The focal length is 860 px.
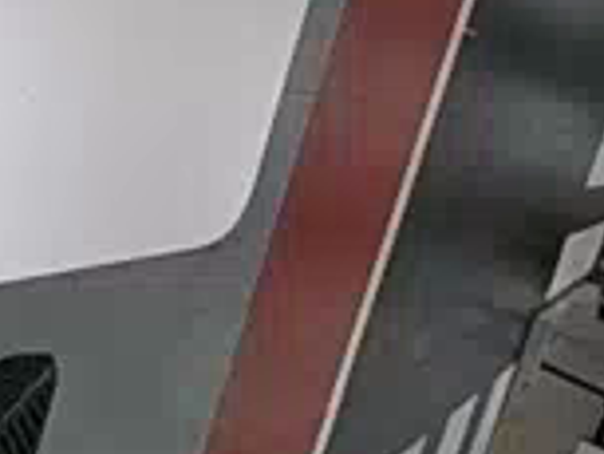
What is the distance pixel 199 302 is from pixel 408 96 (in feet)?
3.532

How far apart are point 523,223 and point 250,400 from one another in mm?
2703

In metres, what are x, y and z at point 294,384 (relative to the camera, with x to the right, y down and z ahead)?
(-0.016, 0.521, 2.972)

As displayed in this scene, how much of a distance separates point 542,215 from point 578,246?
1.719 m

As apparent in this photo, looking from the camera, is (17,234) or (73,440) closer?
(17,234)

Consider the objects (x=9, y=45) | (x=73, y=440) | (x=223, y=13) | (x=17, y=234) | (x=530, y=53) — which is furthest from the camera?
(x=530, y=53)

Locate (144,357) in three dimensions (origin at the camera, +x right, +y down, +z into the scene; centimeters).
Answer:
(-36.8, 30.3, 214.5)

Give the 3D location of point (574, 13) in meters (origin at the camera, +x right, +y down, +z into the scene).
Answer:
(1.427, -1.114, 4.279)

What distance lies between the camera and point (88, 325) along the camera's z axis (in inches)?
75.54

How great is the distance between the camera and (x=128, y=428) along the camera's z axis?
86.86 inches

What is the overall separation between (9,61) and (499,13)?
314.9 centimetres

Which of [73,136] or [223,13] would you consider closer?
[73,136]

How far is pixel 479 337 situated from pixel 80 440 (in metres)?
3.339

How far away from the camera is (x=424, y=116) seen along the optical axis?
120.47 inches

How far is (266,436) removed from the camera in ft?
9.657

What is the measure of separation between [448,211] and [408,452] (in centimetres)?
153.0

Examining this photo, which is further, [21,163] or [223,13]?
[223,13]

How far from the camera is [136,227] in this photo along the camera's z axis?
1.724 ft

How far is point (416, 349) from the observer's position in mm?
4014

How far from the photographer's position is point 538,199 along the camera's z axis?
5069mm

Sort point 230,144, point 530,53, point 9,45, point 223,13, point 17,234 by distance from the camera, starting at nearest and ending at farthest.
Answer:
point 9,45, point 17,234, point 223,13, point 230,144, point 530,53

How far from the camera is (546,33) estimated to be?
3995 mm

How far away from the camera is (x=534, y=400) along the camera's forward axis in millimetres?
7143
